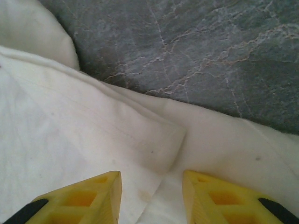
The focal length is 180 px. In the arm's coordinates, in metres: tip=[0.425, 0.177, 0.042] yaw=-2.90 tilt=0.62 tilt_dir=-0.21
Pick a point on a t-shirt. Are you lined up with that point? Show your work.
T-shirt: at (70, 121)
Going straight down, the gripper lands at: (168, 164)
Gap right in the image ≈ -0.076 m
Gap up in the image ≈ 0.019 m
Image right, in the arm's axes = (cos(yaw), sin(yaw)) = (cos(-2.90), sin(-2.90)) = (-0.971, -0.239)
Image up, in the arm's axes = (-sin(yaw), cos(yaw)) = (0.239, -0.971)
Move = gap right × image right + gap up × image up = -0.076 × (-0.971, -0.239) + 0.019 × (0.239, -0.971) = (0.078, 0.000) m
Target = tip + move = (0.425, 0.177) + (0.078, 0.000) = (0.503, 0.177) m
Length of the move = √(0.078² + 0.000²) = 0.078 m
Lined up (within 0.02 m)? 0.078 ≥ 0.02, so no
